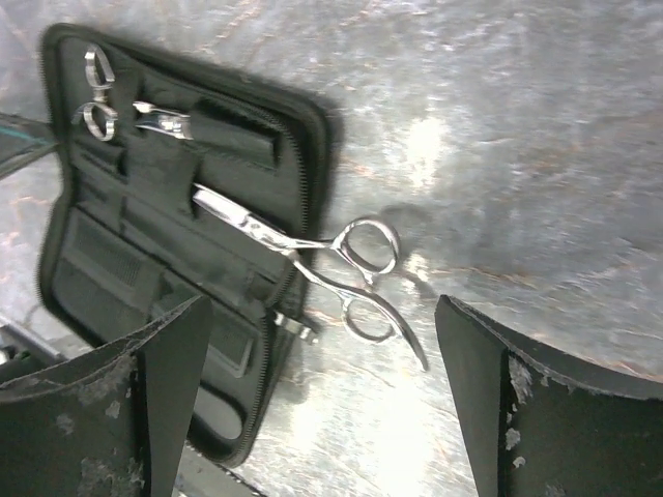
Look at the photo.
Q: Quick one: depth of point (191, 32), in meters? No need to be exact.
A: 0.20 m.
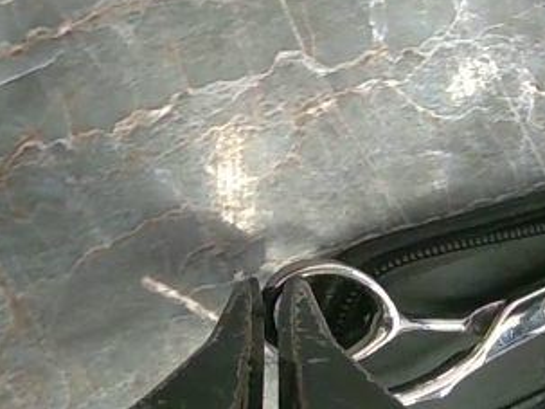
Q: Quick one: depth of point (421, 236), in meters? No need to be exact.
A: 0.17 m.
